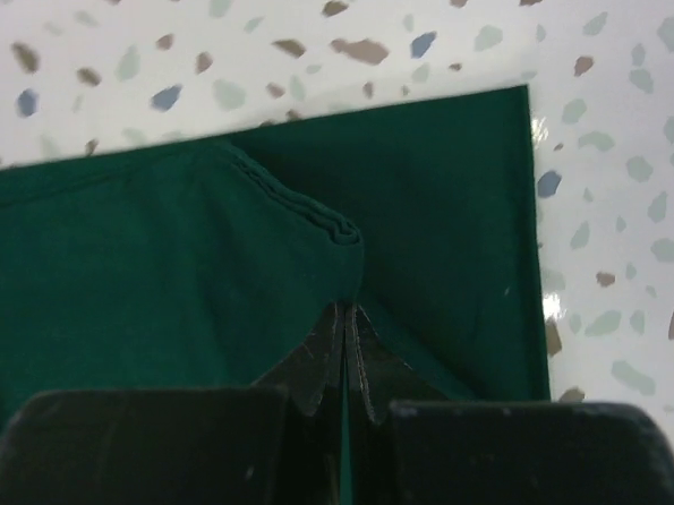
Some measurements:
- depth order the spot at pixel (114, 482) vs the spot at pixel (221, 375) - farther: spot at pixel (221, 375)
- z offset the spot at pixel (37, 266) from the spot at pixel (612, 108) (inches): 2.0
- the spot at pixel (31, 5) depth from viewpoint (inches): 10.2
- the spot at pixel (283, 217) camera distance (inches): 9.9
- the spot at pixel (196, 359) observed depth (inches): 10.9
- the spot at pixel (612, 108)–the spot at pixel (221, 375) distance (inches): 10.7
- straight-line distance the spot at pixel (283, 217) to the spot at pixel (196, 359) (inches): 4.2
